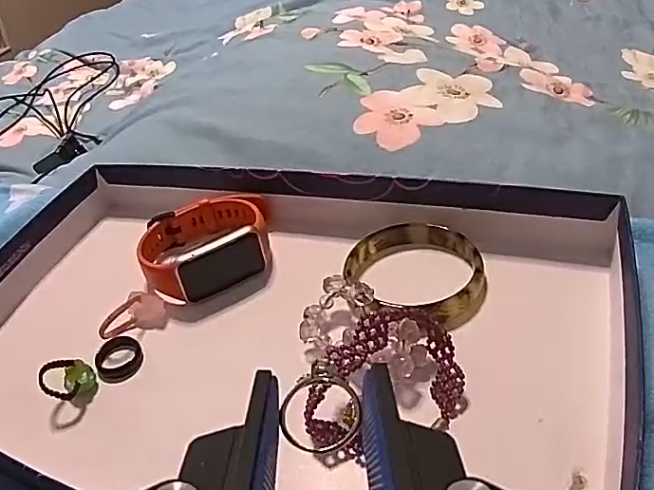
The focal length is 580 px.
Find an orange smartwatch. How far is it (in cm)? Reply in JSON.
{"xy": [210, 253], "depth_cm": 26.0}
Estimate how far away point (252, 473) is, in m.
0.085
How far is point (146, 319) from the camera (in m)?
0.262
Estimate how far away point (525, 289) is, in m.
0.242
